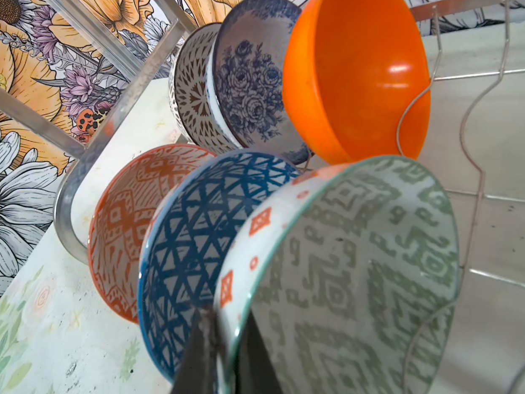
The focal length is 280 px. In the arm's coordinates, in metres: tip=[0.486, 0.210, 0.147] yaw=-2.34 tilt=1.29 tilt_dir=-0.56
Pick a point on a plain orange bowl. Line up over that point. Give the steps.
Plain orange bowl: at (353, 66)
Going straight down, the gripper lands at: (283, 346)
Gap right in the picture ≈ 0.076 m
Gap up in the picture ≈ 0.146 m
Picture right, in the arm's axes = (cos(yaw), sin(yaw)) = (cos(-2.34), sin(-2.34)) = (-0.696, -0.718)
Picture up, in the arm's axes = (-sin(yaw), cos(yaw)) = (0.718, -0.696)
Move = gap right · picture right + gap up · picture up = 0.076 · (-0.696, -0.718) + 0.146 · (0.718, -0.696) = (0.052, -0.156) m
New position = tip + move = (0.486, 0.210) + (0.052, -0.156) = (0.538, 0.054) m
Length of the move = √(0.052² + (-0.156)²) = 0.164 m
Lined up before the move (within 0.02 m)? 0.164 ≥ 0.02, so no
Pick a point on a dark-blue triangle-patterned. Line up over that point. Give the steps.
Dark-blue triangle-patterned: at (195, 241)
Going straight down, the gripper lands at: (283, 346)
Gap right in the picture ≈ -0.021 m
Gap up in the picture ≈ 0.037 m
Picture right, in the arm's axes = (cos(yaw), sin(yaw)) = (cos(-2.34), sin(-2.34)) = (-0.696, -0.718)
Picture up, in the arm's axes = (-sin(yaw), cos(yaw)) = (0.718, -0.696)
Move = gap right · picture right + gap up · picture up = -0.021 · (-0.696, -0.718) + 0.037 · (0.718, -0.696) = (0.041, -0.011) m
New position = tip + move = (0.486, 0.210) + (0.041, -0.011) = (0.527, 0.199) m
Length of the move = √(0.041² + (-0.011)²) = 0.042 m
Lined up before the move (within 0.02 m)? 0.042 ≥ 0.02, so no
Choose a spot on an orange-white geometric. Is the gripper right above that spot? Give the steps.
Orange-white geometric: at (126, 224)
Going straight down, the gripper lands at: (283, 346)
Gap right in the picture ≈ -0.110 m
Gap up in the picture ≈ 0.088 m
Picture right, in the arm's axes = (cos(yaw), sin(yaw)) = (cos(-2.34), sin(-2.34)) = (-0.696, -0.718)
Picture up, in the arm's axes = (-sin(yaw), cos(yaw)) = (0.718, -0.696)
Move = gap right · picture right + gap up · picture up = -0.110 · (-0.696, -0.718) + 0.088 · (0.718, -0.696) = (0.140, 0.018) m
New position = tip + move = (0.486, 0.210) + (0.140, 0.018) = (0.626, 0.228) m
Length of the move = √(0.140² + 0.018²) = 0.141 m
Lined up (within 0.02 m)? 0.141 ≥ 0.02, so no
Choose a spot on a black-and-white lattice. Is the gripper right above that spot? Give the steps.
Black-and-white lattice: at (191, 87)
Going straight down, the gripper lands at: (283, 346)
Gap right in the picture ≈ -0.035 m
Gap up in the picture ≈ 0.170 m
Picture right, in the arm's axes = (cos(yaw), sin(yaw)) = (cos(-2.34), sin(-2.34)) = (-0.696, -0.718)
Picture up, in the arm's axes = (-sin(yaw), cos(yaw)) = (0.718, -0.696)
Move = gap right · picture right + gap up · picture up = -0.035 · (-0.696, -0.718) + 0.170 · (0.718, -0.696) = (0.146, -0.093) m
New position = tip + move = (0.486, 0.210) + (0.146, -0.093) = (0.632, 0.117) m
Length of the move = √(0.146² + (-0.093)²) = 0.173 m
Lined up (within 0.02 m)? 0.173 ≥ 0.02, so no
